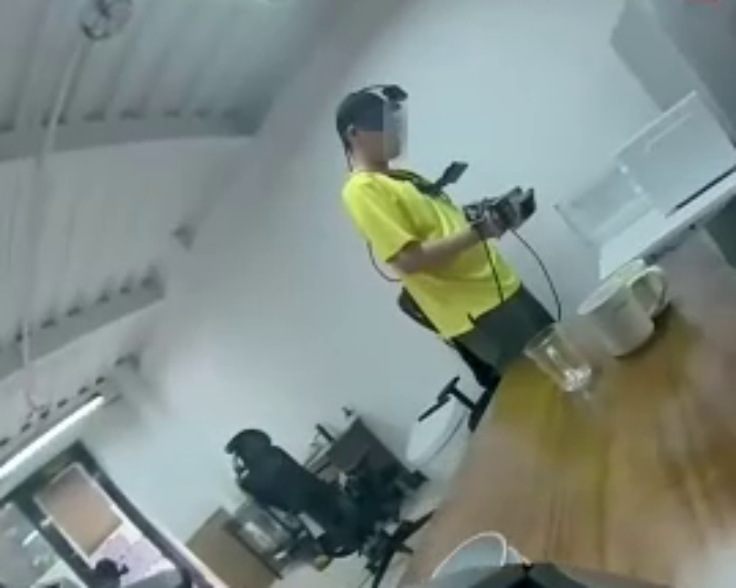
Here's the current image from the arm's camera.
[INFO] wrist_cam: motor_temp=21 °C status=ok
> What distance separates the surface at (655, 252) from the camera? I need it in feet.
It's about 3.1 feet away.
> I need to know which of the surface at (387, 348) and the surface at (190, 307) is farther from the camera.
The surface at (190, 307) is deeper.
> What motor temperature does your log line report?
21 °C
> Compare the depth of the mugs at (625, 307) and the surface at (168, 493); which is closer to the camera?
Going with the mugs at (625, 307).
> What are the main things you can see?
Person, wooden table, mugs, clear glass, office chair
> Which of the surface at (658, 102) and the surface at (277, 118) is the camera farther from?
I think the surface at (277, 118).
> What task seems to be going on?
Someone wearing a headset seems to be operating a handheld device near a table with cups on it.
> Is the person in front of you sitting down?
No, the person is standing.
